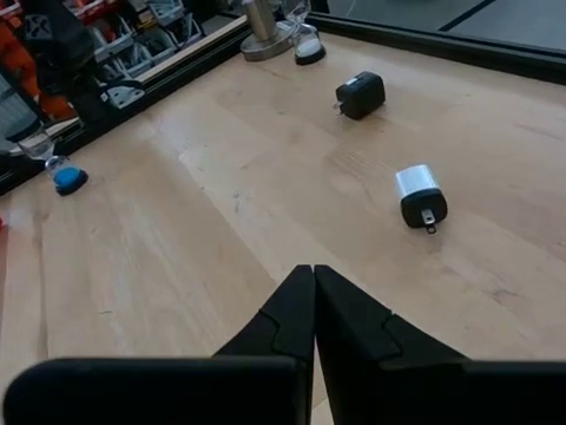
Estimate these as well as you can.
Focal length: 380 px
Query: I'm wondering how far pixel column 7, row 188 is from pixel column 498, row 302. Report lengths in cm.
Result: 67.2 cm
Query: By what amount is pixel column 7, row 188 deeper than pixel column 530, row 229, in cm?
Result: 34.0 cm
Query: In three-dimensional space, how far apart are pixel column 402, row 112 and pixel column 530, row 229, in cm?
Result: 17.8 cm
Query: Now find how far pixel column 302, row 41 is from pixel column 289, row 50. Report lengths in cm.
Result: 4.7 cm
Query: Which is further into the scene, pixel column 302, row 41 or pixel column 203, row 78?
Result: pixel column 203, row 78
